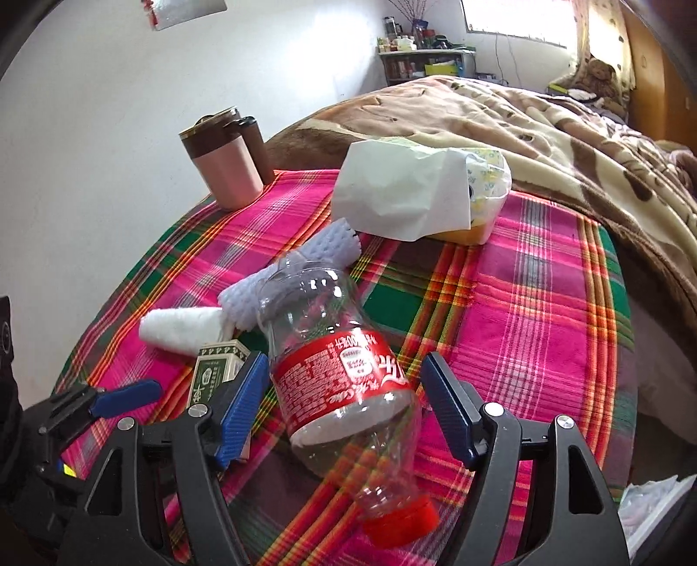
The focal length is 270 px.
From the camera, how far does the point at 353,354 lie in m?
0.104

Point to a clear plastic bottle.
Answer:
(344, 383)

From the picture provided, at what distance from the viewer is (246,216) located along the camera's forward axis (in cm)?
30.7

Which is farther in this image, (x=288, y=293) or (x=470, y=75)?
(x=470, y=75)

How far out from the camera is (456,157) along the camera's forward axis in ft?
0.505

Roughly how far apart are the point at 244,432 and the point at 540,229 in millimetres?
265

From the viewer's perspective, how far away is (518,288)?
0.163m

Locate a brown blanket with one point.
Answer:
(545, 113)

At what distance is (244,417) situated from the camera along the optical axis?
0.273ft

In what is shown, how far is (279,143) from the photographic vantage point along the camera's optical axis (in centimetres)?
55.6

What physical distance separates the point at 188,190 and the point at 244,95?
22.18 inches

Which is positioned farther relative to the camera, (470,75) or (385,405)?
(470,75)

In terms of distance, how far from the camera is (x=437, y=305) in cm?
17.2

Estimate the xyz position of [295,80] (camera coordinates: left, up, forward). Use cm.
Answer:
(26.9, 121.0, 119.2)

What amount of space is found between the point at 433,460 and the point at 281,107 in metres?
1.613

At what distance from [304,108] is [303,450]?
67.47 inches

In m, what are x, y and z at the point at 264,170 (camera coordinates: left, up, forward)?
(0.094, 0.146, 0.298)

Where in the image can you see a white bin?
(654, 501)

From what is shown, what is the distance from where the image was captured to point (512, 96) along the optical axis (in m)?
0.690

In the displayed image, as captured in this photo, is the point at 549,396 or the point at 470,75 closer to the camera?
the point at 549,396

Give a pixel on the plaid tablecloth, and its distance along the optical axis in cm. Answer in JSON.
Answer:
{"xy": [545, 314], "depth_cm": 14.4}
